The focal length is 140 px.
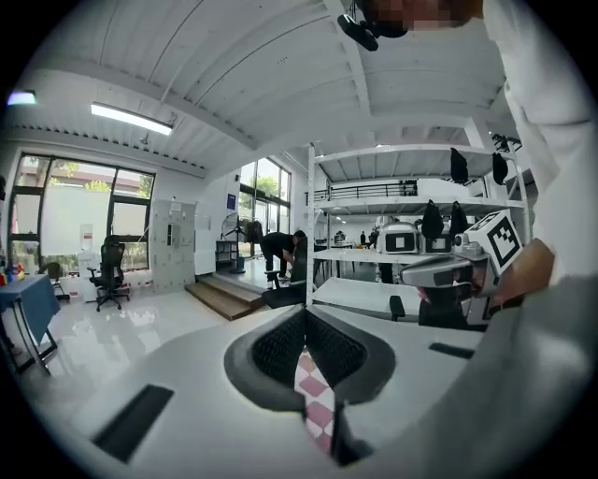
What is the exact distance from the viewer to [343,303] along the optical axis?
3.380ft

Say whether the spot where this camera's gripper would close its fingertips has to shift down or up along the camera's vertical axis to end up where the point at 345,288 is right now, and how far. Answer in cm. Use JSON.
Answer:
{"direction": "down", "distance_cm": 45.0}

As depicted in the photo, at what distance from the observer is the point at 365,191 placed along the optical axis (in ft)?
20.928

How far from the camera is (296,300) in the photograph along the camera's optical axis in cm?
143.0

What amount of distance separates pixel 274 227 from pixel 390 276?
484.3 cm

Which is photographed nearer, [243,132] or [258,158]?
[243,132]

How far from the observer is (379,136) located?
13.877ft

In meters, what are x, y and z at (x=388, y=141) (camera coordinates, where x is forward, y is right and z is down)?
(4.444, 3.471, -3.785)

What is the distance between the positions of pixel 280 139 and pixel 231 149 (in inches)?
45.07

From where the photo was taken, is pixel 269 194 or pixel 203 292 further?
pixel 269 194

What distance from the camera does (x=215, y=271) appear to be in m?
3.064

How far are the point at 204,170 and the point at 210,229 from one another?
155.4cm

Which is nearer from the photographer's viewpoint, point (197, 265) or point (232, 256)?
point (197, 265)

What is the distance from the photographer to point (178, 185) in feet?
8.580

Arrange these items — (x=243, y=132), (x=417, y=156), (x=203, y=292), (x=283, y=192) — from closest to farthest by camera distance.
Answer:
(x=417, y=156) → (x=243, y=132) → (x=203, y=292) → (x=283, y=192)

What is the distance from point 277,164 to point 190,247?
5334 mm

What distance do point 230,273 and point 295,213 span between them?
480.1 cm

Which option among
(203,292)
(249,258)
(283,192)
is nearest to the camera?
(203,292)

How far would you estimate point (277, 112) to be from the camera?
62.79 inches

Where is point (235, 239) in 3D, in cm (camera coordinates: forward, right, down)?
(353.5, -171.6, 5.6)

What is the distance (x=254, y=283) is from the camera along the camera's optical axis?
2.487 meters

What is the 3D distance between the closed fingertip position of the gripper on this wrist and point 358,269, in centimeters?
405.7

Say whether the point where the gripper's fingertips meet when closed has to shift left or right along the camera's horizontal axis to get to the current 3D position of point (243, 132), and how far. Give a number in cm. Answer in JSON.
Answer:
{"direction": "left", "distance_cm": 96.7}

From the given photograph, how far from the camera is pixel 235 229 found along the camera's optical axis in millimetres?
3108

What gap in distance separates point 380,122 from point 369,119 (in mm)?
149

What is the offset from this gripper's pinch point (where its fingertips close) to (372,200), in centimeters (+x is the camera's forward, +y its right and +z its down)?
(86.6, 52.9, -32.6)

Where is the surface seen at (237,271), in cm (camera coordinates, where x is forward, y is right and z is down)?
(312.8, -149.2, 82.8)
